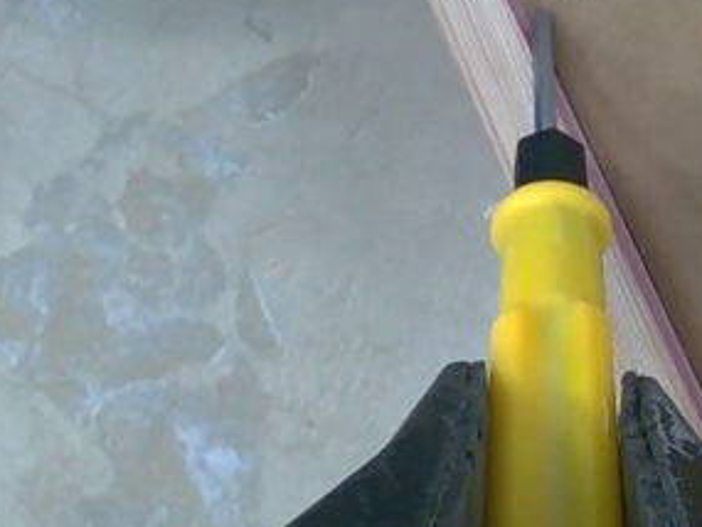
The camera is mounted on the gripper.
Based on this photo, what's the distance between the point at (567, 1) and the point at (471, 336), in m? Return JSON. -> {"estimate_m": 0.074}
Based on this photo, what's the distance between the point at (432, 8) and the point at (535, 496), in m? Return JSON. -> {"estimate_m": 0.150}
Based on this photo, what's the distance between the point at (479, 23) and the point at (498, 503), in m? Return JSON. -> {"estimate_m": 0.139}
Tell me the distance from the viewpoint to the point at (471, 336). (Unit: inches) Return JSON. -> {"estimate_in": 9.1}
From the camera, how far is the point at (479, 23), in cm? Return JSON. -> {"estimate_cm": 23.1}
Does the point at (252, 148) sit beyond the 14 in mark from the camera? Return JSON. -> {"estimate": false}
